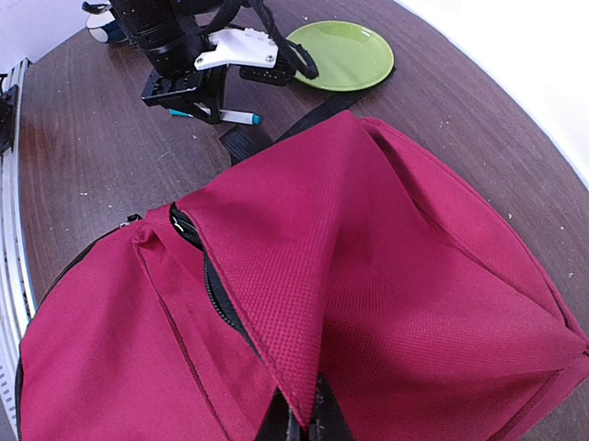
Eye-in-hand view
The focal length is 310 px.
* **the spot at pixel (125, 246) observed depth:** 19 centimetres.
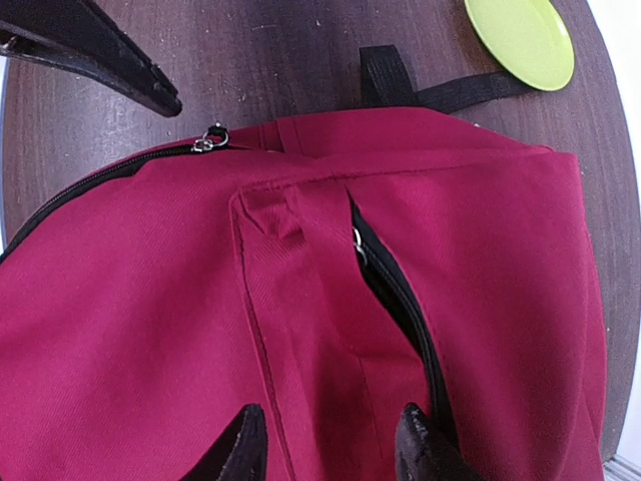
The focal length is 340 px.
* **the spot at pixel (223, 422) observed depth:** 12 centimetres.
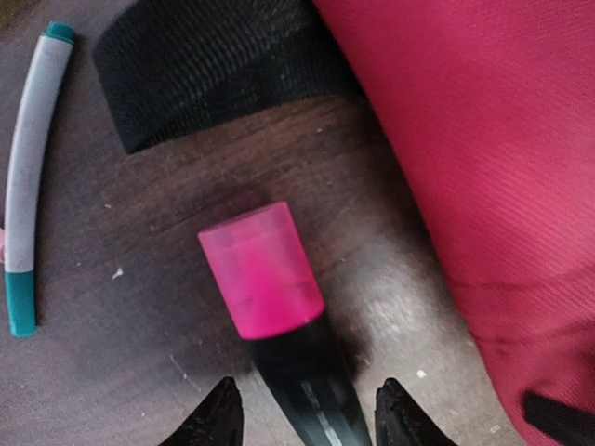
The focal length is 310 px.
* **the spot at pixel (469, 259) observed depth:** 6 centimetres.
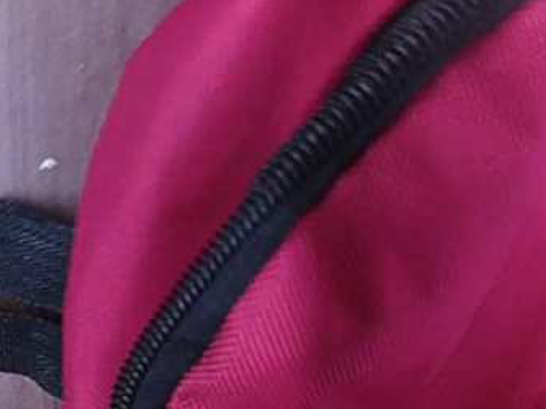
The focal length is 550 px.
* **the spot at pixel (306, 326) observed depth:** 12 centimetres.
